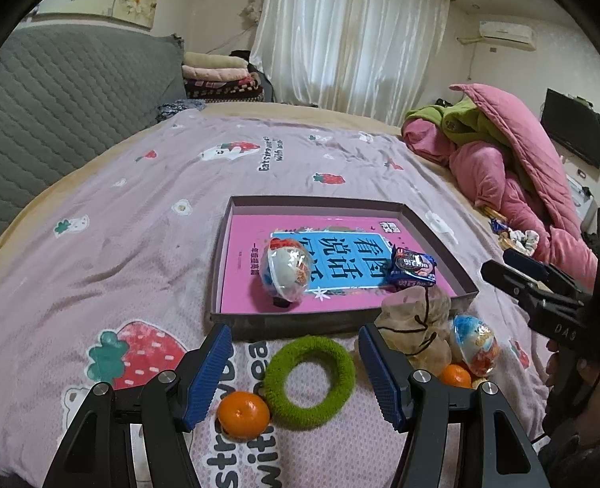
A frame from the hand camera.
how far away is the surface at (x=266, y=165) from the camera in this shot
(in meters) Measured from the camera, the surface at (x=266, y=165) is 0.542 m away.
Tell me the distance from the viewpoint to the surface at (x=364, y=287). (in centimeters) The range from the camera to the surface at (x=364, y=287) is 27.4 cm.
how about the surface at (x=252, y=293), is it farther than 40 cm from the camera no
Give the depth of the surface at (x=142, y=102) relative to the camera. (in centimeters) The distance from the camera to the surface at (x=142, y=102) is 85.5 cm.
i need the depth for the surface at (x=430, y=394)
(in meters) In camera coordinates, the surface at (x=430, y=394) has a depth of 0.061 m.
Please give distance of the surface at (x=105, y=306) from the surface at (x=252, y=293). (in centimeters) In the real scene, the surface at (x=105, y=306) and the surface at (x=252, y=293) are separated by 17.1 cm, point to point.
